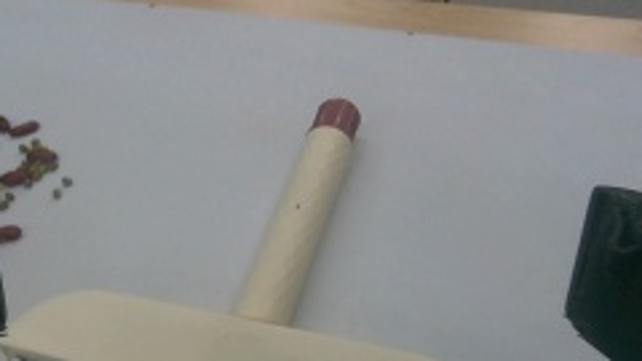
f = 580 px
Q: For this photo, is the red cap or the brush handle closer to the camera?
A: the brush handle
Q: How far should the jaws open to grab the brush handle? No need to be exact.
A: 0.02 m
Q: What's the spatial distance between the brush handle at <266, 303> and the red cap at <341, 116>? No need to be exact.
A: 0.11 m
